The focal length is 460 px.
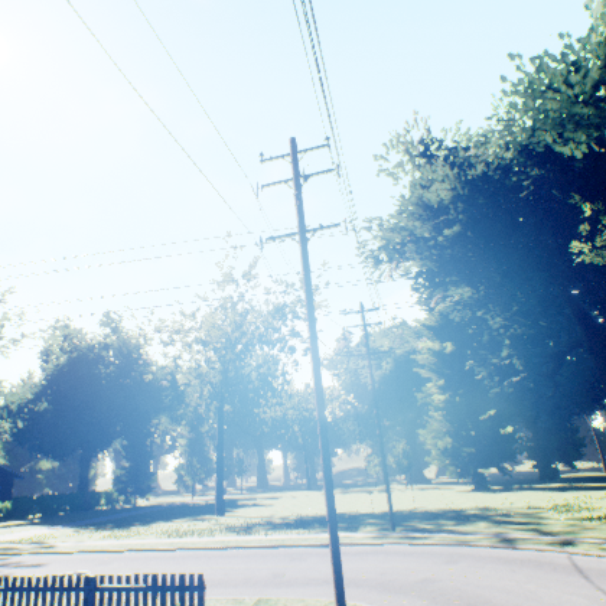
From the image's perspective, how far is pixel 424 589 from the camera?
1206cm

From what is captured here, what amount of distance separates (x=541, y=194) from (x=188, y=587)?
42783 millimetres

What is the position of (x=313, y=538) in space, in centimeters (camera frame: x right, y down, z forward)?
(38, 1079, 2120)

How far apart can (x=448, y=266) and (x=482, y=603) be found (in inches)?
1127

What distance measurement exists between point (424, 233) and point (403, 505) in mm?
22809

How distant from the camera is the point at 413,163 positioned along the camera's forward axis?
145 ft

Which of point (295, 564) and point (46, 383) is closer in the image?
point (295, 564)

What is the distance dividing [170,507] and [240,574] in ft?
145

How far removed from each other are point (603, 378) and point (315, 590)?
41181mm

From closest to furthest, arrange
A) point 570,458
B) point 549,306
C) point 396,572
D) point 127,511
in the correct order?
point 396,572
point 549,306
point 127,511
point 570,458

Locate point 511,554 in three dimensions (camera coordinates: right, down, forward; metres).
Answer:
(6.83, 8.38, 16.08)

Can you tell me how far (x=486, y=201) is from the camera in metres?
38.9

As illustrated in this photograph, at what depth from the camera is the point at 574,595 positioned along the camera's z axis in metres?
11.1

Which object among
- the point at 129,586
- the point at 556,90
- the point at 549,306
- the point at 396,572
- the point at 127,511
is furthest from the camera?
the point at 127,511

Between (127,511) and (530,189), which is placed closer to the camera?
(530,189)

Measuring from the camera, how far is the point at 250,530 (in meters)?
26.7

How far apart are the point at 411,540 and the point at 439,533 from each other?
235 centimetres

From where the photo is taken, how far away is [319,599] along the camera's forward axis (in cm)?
1118

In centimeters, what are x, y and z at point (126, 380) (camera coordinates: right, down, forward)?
(-2347, 1014, 5866)

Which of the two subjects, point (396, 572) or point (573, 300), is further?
point (573, 300)

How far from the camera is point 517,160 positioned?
40.4 metres

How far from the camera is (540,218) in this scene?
39.3 metres

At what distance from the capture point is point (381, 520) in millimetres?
28260
